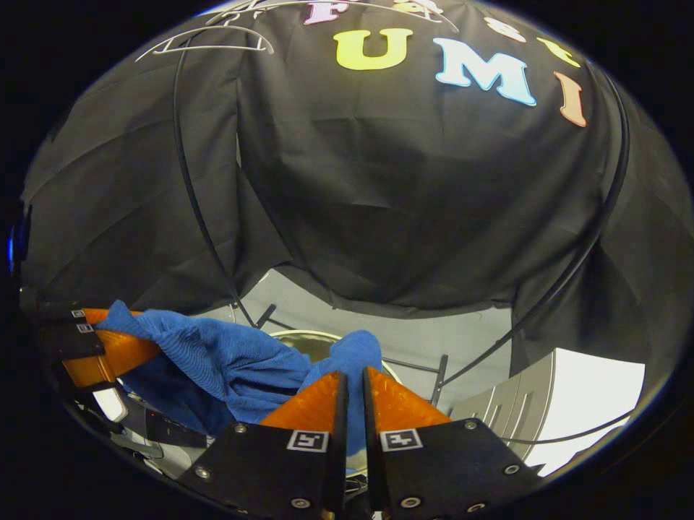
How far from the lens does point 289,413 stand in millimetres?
77

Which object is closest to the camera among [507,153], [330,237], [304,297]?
[507,153]

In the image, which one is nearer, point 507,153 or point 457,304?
point 507,153

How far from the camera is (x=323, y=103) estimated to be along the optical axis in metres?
0.579

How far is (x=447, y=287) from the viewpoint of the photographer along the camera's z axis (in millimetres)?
965

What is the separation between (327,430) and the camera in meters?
0.067

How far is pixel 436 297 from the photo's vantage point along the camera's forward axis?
3.327 ft

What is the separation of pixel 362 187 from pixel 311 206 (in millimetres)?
205

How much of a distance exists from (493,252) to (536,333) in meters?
0.562

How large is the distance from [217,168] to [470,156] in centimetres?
90.6

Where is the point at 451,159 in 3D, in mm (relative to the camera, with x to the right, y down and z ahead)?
(312, -349, 590)

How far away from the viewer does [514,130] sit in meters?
0.473

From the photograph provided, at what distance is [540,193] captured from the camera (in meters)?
0.586

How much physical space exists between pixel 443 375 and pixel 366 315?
0.499 m

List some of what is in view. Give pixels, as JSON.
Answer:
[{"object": "pale slatted panel", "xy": [583, 404]}, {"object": "laundry hamper", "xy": [294, 336]}, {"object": "garment", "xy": [229, 361]}]

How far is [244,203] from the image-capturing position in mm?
876

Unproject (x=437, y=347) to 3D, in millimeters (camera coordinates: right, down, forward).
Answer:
(423, 469, 964)

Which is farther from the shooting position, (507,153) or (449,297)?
(449,297)
